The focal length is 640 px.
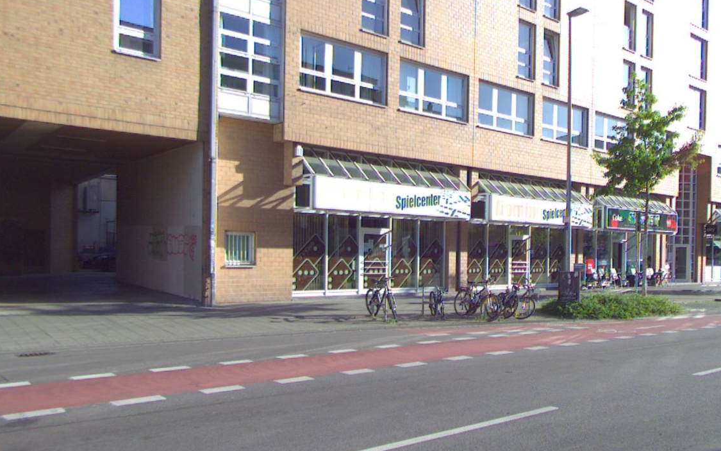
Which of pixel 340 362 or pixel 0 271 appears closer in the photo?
pixel 340 362

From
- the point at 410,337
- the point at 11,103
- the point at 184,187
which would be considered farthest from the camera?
the point at 184,187

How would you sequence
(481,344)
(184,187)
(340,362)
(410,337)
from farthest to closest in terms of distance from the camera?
(184,187) → (410,337) → (481,344) → (340,362)

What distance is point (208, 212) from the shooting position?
700 inches

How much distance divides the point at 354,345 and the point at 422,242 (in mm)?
14744

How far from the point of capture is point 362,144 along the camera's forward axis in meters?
20.8

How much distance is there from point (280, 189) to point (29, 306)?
7411 mm

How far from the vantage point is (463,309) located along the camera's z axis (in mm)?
18128

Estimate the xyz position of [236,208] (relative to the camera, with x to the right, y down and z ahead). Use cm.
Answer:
(-360, -48, 1901)

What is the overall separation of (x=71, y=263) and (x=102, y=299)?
16446 millimetres

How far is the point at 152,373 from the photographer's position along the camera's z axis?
28.6 feet

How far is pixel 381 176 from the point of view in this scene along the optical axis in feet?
68.1

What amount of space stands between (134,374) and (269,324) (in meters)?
5.86

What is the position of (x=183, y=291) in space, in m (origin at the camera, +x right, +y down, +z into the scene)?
(-5.10, 1.86, 18.86)

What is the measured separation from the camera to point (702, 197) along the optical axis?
35.9 meters

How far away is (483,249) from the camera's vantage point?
83.4 ft

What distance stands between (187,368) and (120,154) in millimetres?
14588

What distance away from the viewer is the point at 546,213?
2557 cm

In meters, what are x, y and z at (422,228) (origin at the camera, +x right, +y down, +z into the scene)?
(2.55, 0.13, 25.72)

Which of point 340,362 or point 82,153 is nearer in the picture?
point 340,362

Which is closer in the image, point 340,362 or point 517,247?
point 340,362

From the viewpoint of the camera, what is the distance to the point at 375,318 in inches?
620

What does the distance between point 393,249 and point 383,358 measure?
43.3 ft
